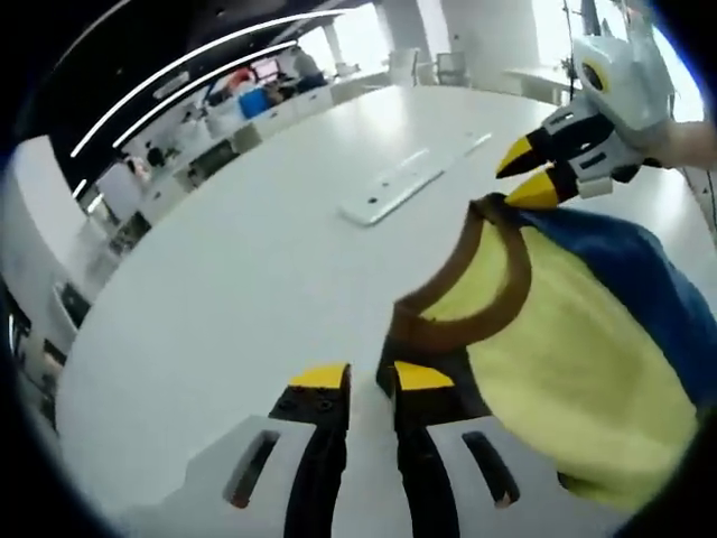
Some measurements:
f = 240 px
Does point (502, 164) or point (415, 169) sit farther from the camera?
Point (415, 169)
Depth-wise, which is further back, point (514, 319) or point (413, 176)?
Point (413, 176)
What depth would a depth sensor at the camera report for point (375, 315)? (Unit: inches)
6.5 inches
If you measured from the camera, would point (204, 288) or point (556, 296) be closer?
Point (556, 296)
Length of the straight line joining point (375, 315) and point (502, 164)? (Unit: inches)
7.0 inches
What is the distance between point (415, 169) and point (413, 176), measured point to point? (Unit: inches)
0.7 inches
